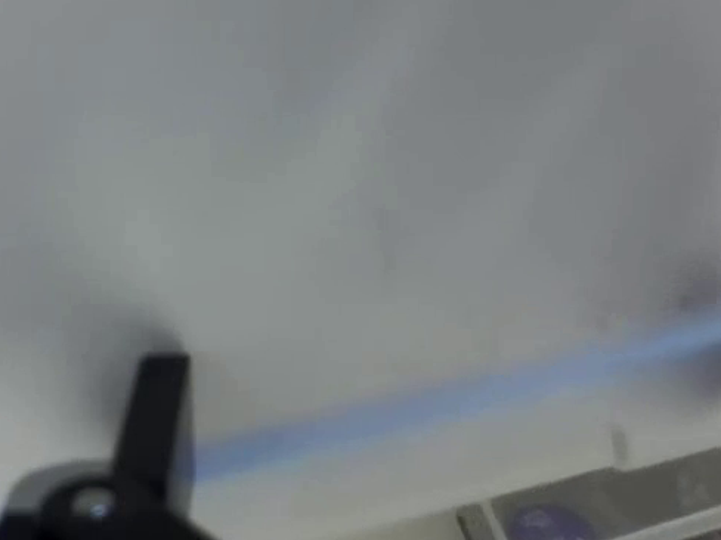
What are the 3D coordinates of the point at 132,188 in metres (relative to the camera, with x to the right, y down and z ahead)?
(-0.033, -0.012, 0.152)

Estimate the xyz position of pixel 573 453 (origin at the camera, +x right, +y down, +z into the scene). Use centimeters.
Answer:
(3.5, 3.1, 18.5)

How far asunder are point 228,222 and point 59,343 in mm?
31

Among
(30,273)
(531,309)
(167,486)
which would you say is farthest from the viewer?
(531,309)

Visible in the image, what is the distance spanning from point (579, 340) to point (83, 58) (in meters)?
0.091

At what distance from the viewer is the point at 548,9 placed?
6.22 inches

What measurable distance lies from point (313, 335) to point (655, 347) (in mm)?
58

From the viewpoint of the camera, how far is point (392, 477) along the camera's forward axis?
0.585ft

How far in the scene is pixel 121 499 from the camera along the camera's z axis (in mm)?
113

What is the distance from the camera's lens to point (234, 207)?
0.157 metres

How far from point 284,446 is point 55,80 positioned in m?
0.068

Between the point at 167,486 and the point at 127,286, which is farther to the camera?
the point at 127,286

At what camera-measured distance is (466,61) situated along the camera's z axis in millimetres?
158

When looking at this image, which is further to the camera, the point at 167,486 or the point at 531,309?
the point at 531,309

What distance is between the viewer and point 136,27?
14.3cm

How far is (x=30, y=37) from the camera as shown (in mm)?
140

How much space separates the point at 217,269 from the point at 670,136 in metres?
0.072

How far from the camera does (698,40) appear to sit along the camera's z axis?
16.6 cm

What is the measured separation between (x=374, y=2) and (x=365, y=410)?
0.211 feet

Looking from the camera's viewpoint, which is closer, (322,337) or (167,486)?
(167,486)

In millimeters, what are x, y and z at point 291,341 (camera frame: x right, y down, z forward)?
(-11, 11, 168)

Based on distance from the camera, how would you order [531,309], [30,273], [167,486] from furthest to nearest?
1. [531,309]
2. [30,273]
3. [167,486]

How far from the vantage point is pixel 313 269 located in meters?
0.164
